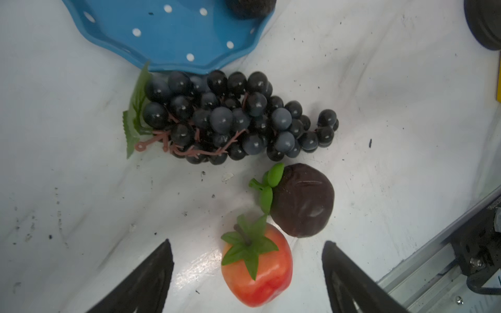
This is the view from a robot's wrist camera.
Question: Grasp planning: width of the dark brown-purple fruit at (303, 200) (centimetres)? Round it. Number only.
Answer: 5

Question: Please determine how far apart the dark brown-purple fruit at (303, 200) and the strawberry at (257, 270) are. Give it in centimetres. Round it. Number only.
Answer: 6

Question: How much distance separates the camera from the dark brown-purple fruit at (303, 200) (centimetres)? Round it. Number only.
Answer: 14

